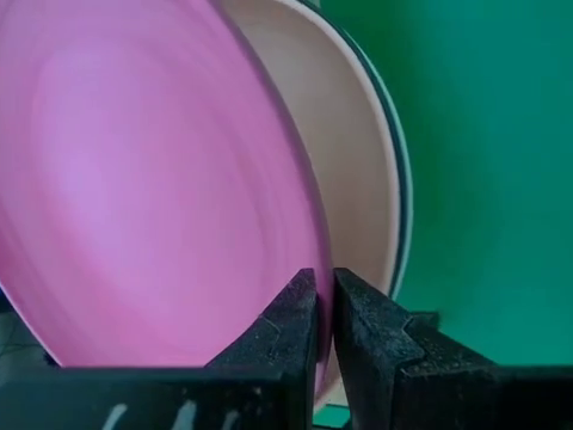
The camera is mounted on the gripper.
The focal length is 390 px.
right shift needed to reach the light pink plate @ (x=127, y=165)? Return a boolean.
False
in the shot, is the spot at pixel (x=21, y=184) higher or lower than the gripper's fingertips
Higher.
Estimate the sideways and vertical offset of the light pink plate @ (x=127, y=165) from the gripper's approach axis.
8.1 centimeters left, 2.1 centimeters up.
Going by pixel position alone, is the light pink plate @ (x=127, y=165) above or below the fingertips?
Above.
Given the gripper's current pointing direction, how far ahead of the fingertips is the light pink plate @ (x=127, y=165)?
6.3 centimeters.
